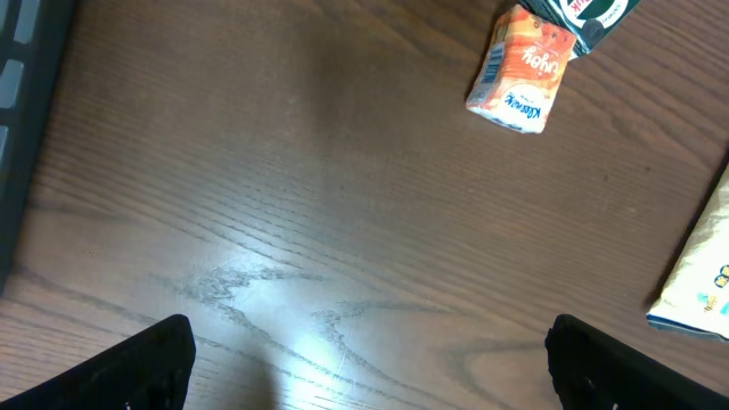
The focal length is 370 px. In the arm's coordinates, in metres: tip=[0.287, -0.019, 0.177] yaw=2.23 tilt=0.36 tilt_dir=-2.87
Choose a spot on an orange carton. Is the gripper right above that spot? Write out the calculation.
Orange carton: at (513, 96)
Where the gripper would land: (329, 221)
Error right in the picture ≈ 0.123 m
Error up in the picture ≈ 0.090 m
Picture right, in the arm's axes = (cos(yaw), sin(yaw)) = (cos(2.23), sin(2.23)) = (-0.612, 0.790)
Picture up, in the arm's axes = (-sin(yaw), cos(yaw)) = (-0.790, -0.612)
Move = error right × picture right + error up × picture up = 0.123 × (-0.612, 0.790) + 0.090 × (-0.790, -0.612) = (-0.146, 0.042) m
Target = tip + move = (0.287, -0.019) + (-0.146, 0.042) = (0.141, 0.023) m
Distance to move = √((-0.146)² + 0.042²) = 0.152 m
Lined up (within 0.02 m)? 0.152 ≥ 0.02, so no
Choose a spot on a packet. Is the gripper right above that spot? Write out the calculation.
Packet: at (689, 311)
Where the gripper would land: (329, 221)
Error right in the picture ≈ 0.322 m
Error up in the picture ≈ -0.085 m
Picture right, in the arm's axes = (cos(yaw), sin(yaw)) = (cos(2.23), sin(2.23)) = (-0.612, 0.790)
Picture up, in the arm's axes = (-sin(yaw), cos(yaw)) = (-0.790, -0.612)
Move = error right × picture right + error up × picture up = 0.322 × (-0.612, 0.790) + (-0.085) × (-0.790, -0.612) = (-0.130, 0.306) m
Target = tip + move = (0.287, -0.019) + (-0.130, 0.306) = (0.157, 0.287) m
Distance to move = √((-0.130)² + 0.306²) = 0.332 m
Lined up (within 0.02 m)? 0.332 ≥ 0.02, so no
